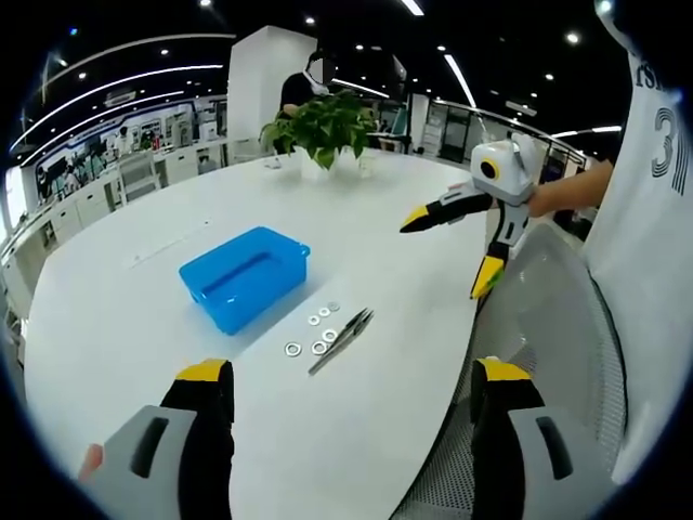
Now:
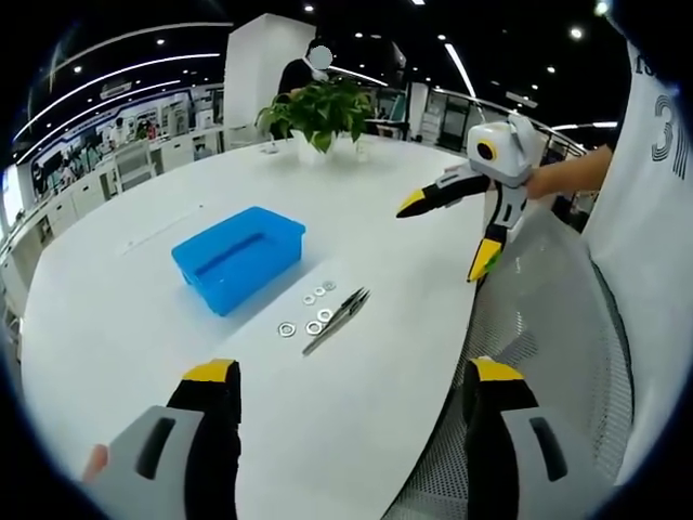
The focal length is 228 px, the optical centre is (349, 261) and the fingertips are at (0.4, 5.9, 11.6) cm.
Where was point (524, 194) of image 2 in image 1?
[526, 212]
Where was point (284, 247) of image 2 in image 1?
[289, 268]
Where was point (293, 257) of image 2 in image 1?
[299, 278]
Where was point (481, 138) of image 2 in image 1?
[484, 157]
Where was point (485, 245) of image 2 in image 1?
[488, 262]
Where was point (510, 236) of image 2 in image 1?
[512, 253]
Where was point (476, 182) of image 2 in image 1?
[479, 200]
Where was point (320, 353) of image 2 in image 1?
[325, 372]
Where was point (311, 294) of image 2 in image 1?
[316, 314]
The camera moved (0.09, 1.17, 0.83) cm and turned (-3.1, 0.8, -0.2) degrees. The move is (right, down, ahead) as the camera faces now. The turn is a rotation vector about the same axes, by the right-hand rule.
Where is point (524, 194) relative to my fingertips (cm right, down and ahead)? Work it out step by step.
In image 1: (526, 212)
Lens distortion: too large to triangulate
Estimated depth ≈ 20.4 cm
Right of the camera ≈ 20.9 cm
Down from the camera ≈ -7.9 cm
From the fingertips = (right, down, depth) − fingertips = (20.9, -7.9, 20.4) − (0.4, 5.9, 11.6) = (20.5, -13.8, 8.8) cm
Would the fingertips close on that exact spot? no
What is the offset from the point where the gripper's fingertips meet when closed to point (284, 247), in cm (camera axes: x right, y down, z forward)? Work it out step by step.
In image 1: (289, 268)
Lens distortion: small
Corrected for the turn = (289, 268) rotated by (3.1, -0.8, 0.2) degrees = (286, 255)
Shift in y = 255 − 247 = 8 px, too small to triangulate
Estimated depth ≈ 29.5 cm
Right of the camera ≈ -8.7 cm
Down from the camera ≈ -1.8 cm
From the fingertips = (right, down, depth) − fingertips = (-8.7, -1.8, 29.5) − (0.4, 5.9, 11.6) = (-9.1, -7.7, 17.9) cm
Would the fingertips close on that exact spot? no
